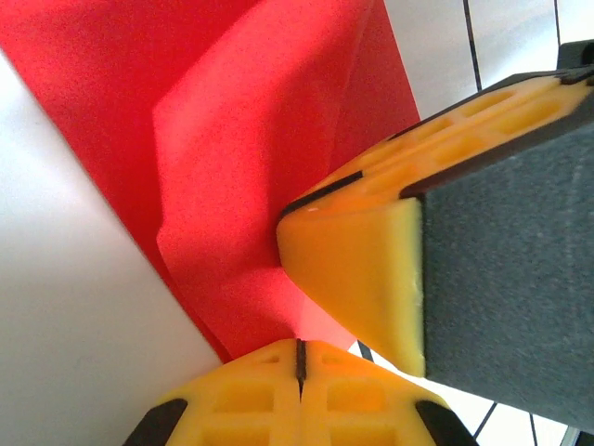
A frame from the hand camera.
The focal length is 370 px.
How far is the spot at pixel <88, 260> located from the paper at <261, 139>?
A. 6.4 centimeters
B. 3.1 centimeters
C. 4.4 centimeters
C
How far back from the lens is the paper at <261, 139>?
A. 8.6 centimeters
B. 13.5 centimeters
A
what is distance of the spot at pixel <113, 242> to the camera
A. 3.2 centimeters
B. 30.7 centimeters
C. 14.4 centimeters
D. 6.8 centimeters
D
Looking at this photo, what's the depth of the spot at pixel <311, 41>?
A. 15.8 centimeters
B. 26.5 centimeters
C. 9.4 centimeters
C
Along the viewing direction, how far away is the spot at pixel <88, 260>?
A. 11.1 centimeters
B. 3.9 centimeters
C. 2.3 centimeters
D. 6.5 centimeters
D
Estimate how far from the lens the spot at pixel <426, 372> is.
A. 12.8 centimeters
B. 6.6 centimeters
B
